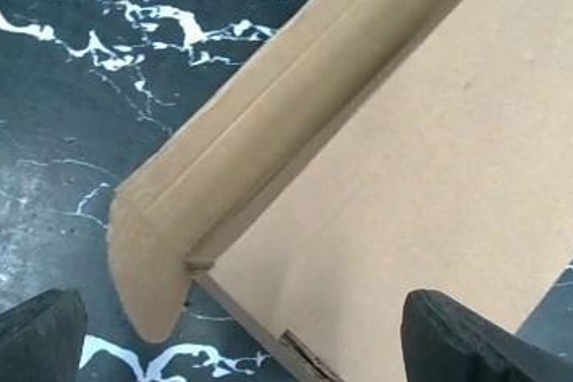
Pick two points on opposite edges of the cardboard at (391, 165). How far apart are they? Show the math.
Actual size ≈ 13.2 cm
Endpoints: (256, 54), (546, 292)
Size in pixels = sqrt((546 - 256)^2 + (292 - 54)^2) = 375 px
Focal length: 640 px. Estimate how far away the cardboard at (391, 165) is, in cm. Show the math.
Depth = focal length * actual size / size in pixels = 640 * 13.2 / 375 = 22.5 cm
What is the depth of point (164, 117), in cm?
25.2
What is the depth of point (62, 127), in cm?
24.5
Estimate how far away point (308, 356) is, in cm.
19.9
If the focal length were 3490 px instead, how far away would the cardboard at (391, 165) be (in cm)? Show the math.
Depth = focal length * actual size / size in pixels = 3490 * 13.2 / 375 = 122.8 cm
